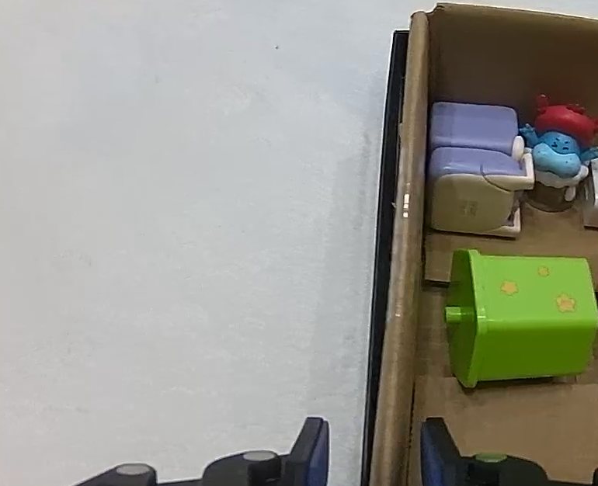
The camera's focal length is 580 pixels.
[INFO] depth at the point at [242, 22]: 14.1 in.
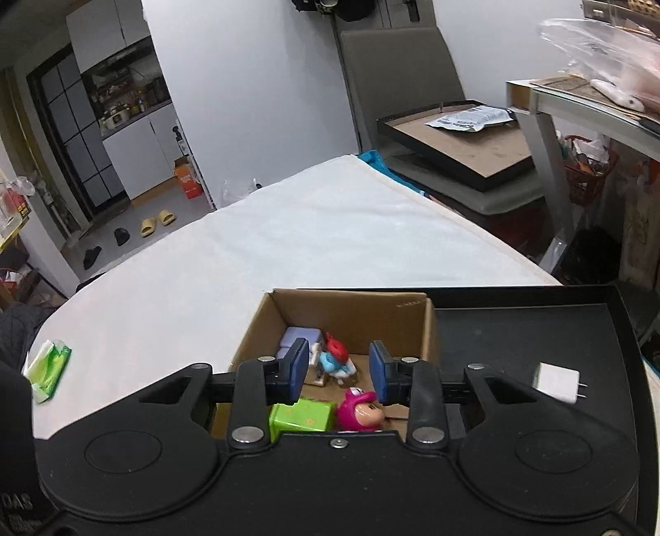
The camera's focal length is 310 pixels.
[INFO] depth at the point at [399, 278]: 15.0 in.
